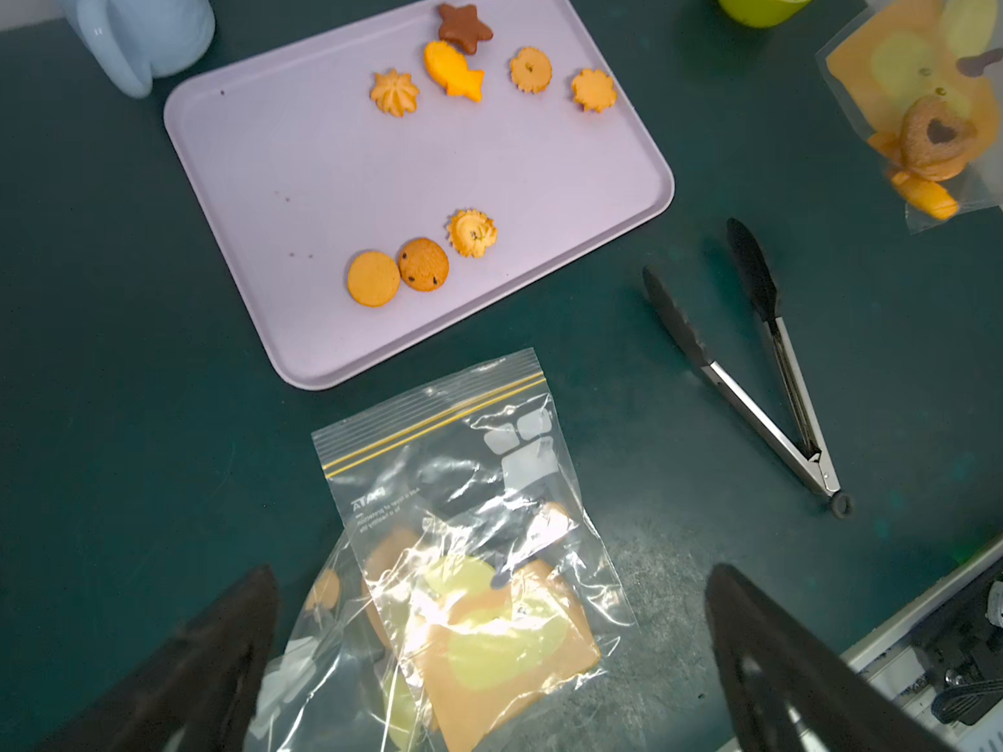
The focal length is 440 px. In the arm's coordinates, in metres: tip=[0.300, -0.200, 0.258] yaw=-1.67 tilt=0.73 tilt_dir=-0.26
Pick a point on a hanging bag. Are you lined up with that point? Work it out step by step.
Hanging bag: at (952, 96)
Spot straight below the gripper: (444, 506)
Gap right in the image ≈ 0.304 m
Gap up in the image ≈ 0.235 m
Image right, in the arm's axes = (cos(yaw), sin(yaw)) = (cos(-1.67), sin(-1.67)) = (-0.099, -0.995)
Image up, in the arm's axes = (-sin(yaw), cos(yaw)) = (0.995, -0.099)
Move = gap right × image right + gap up × image up = 0.304 × (-0.099, -0.995) + 0.235 × (0.995, -0.099) = (0.204, -0.326) m
Target = tip + move = (0.300, -0.200) + (0.204, -0.326) = (0.504, -0.526) m
Length of the move = √(0.204² + (-0.326)²) = 0.385 m
Lined up (within 0.02 m)? 0.385 ≥ 0.02, so no
